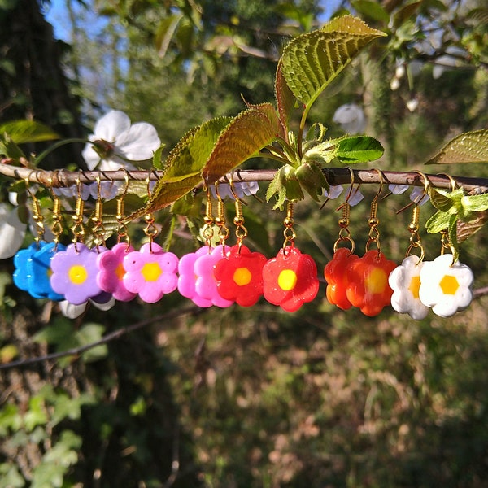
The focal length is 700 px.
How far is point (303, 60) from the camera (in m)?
0.17
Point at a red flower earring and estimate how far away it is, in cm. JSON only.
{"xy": [290, 272], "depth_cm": 20.4}
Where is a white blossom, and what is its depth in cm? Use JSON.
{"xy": [119, 142], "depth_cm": 26.1}
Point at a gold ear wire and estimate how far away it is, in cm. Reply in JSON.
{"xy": [374, 217], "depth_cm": 20.6}
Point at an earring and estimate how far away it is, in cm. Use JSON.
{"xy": [411, 267], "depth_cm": 19.9}
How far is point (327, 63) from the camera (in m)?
0.17
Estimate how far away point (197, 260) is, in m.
0.21
